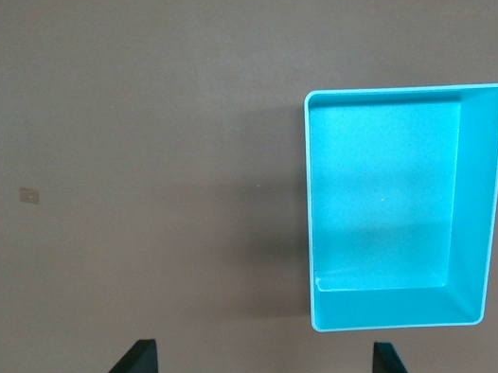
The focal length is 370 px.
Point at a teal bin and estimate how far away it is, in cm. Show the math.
Pixel: (477, 197)
Edges: (308, 211), (496, 204)
Apparent size = sqrt((496 - 308)^2 + (211 - 204)^2) = 188 px
True size: about 25.8 cm
Depth = focal length * true size / apparent size = 370 * 25.8 / 188 = 50.8 cm
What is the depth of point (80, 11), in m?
0.491
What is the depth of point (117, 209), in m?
0.566
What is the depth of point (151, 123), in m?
0.531
